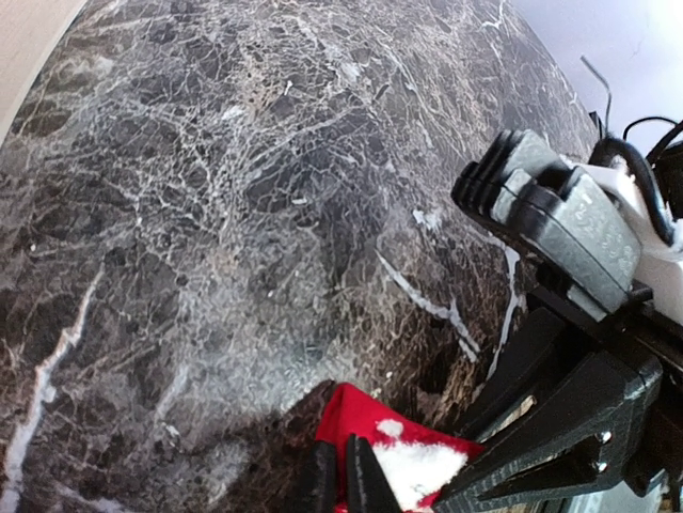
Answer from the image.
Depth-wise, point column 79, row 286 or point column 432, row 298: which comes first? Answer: point column 79, row 286
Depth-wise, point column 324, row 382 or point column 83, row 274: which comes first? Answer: point column 83, row 274
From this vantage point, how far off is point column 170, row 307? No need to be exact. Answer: 10cm
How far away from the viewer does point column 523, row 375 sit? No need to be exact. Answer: 11cm
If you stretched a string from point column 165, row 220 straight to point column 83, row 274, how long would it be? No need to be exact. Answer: 3cm
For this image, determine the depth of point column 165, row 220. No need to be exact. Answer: 10cm
